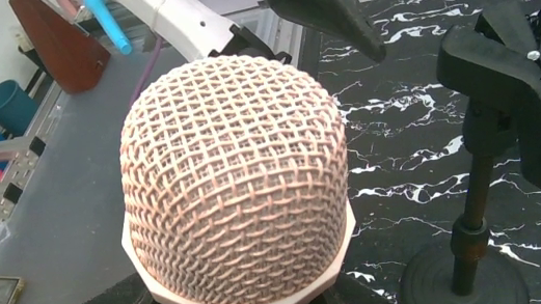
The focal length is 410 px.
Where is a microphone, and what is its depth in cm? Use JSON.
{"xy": [239, 224], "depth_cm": 6.7}
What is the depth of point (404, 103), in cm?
53.9
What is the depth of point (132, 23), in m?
0.94
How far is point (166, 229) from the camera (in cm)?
7.2
